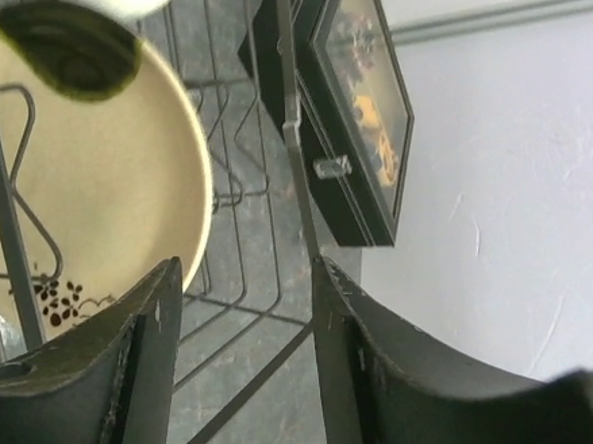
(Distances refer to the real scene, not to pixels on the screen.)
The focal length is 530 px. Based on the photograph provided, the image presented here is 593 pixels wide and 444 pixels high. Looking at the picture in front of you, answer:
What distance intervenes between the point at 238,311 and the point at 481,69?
0.609m

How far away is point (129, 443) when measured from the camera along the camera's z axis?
0.084m

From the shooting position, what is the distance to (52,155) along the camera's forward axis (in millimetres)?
222

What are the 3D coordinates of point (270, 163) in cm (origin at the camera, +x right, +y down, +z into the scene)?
(-2.9, -6.3, 56.9)

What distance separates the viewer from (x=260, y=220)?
21.45 inches

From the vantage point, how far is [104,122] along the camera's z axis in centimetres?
21.6

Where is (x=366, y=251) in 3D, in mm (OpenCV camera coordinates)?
(114, 48, 891)

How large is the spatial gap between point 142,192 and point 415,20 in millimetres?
810

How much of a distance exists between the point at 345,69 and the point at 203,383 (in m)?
0.356

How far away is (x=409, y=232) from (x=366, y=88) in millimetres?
293

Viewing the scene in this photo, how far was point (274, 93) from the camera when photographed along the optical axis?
53.9 centimetres

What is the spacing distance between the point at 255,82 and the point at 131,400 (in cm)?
45.9

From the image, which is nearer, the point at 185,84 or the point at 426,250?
the point at 185,84

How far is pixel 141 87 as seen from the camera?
20.7 cm

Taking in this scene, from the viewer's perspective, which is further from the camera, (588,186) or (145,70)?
(588,186)

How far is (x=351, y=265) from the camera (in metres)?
0.803

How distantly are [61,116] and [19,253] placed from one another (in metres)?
0.079

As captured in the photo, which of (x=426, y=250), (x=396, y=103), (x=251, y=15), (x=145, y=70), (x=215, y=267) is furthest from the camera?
(x=426, y=250)

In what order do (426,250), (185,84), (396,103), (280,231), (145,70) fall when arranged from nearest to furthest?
(145,70)
(185,84)
(280,231)
(396,103)
(426,250)

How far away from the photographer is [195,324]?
1.451ft

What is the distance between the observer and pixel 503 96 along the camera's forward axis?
852 mm

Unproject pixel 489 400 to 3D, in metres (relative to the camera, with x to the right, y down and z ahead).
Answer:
(0.015, 0.014, 0.044)

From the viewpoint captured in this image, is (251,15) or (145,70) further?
(251,15)
